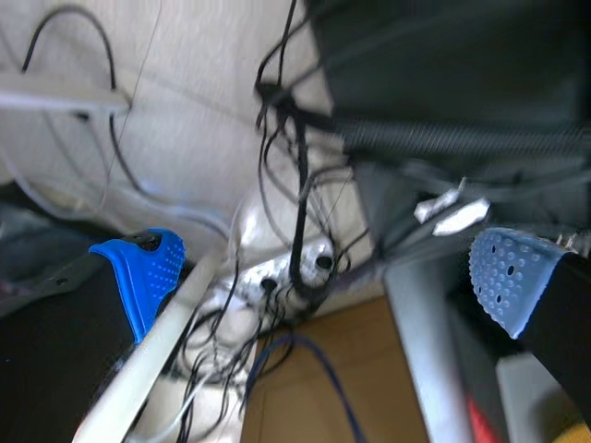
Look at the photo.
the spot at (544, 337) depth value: 8.1 centimetres
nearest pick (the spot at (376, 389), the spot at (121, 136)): the spot at (376, 389)
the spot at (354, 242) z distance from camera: 79.9 centimetres
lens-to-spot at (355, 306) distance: 84.1 centimetres
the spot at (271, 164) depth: 74.5 centimetres
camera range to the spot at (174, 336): 50.0 centimetres
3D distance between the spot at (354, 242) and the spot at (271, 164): 24.6 centimetres
